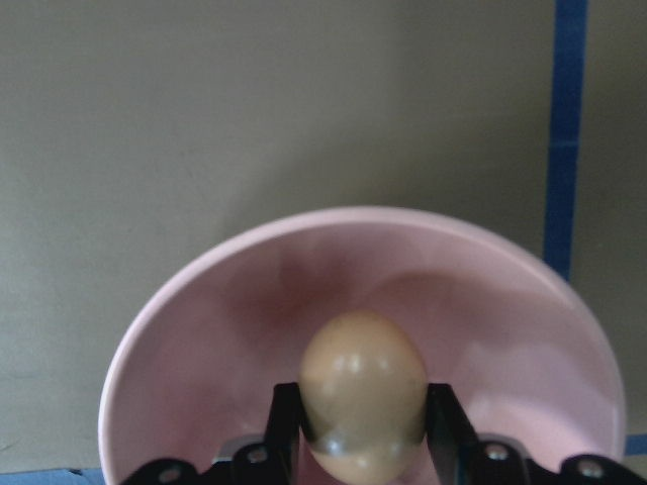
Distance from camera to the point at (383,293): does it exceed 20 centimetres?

No

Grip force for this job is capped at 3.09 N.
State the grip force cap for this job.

3.09 N

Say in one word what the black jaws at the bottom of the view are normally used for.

Gripping

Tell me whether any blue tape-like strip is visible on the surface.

Yes, there is a blue strip on the surface.

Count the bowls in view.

There is one bowl.

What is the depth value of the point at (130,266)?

16.5 centimetres

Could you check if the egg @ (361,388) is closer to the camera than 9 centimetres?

No

